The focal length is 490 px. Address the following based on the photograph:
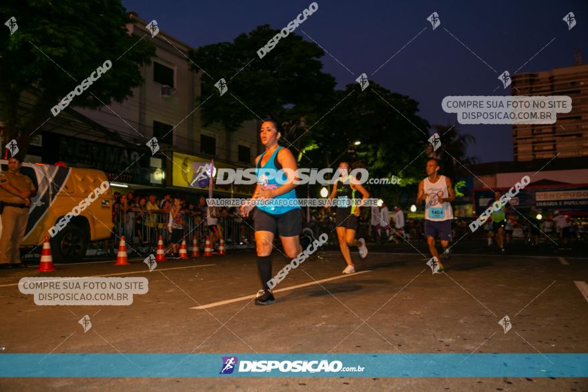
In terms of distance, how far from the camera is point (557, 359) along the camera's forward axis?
321 centimetres

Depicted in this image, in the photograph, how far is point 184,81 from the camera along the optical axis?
30.5 metres

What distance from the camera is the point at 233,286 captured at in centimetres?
698

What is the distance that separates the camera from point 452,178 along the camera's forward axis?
155ft

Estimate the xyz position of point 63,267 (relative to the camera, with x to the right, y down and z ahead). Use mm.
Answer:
(-4717, 1465, 10008)

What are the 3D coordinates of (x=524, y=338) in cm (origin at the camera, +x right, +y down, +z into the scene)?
(179, 111, 379)

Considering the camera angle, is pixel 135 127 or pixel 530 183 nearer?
pixel 135 127

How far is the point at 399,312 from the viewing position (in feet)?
15.8

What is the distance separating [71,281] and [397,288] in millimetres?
4670

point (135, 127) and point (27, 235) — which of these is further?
point (135, 127)

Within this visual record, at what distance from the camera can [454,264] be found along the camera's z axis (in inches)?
418

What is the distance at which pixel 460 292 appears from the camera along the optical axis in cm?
622

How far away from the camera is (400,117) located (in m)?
42.2

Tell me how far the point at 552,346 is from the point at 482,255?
36.2ft

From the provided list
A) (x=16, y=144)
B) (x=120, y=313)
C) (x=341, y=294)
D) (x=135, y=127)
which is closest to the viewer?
(x=120, y=313)

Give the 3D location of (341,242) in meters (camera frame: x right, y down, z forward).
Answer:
(0.91, 0.89, 9.32)

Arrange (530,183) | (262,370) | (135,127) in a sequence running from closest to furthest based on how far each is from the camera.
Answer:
(262,370)
(135,127)
(530,183)

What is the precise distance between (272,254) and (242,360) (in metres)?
12.2

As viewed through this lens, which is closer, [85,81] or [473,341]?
[473,341]

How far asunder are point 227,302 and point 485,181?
79.8m

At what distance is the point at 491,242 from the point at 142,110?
64.2 feet

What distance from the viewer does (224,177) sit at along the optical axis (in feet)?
111

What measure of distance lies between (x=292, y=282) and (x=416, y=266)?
11.6 feet
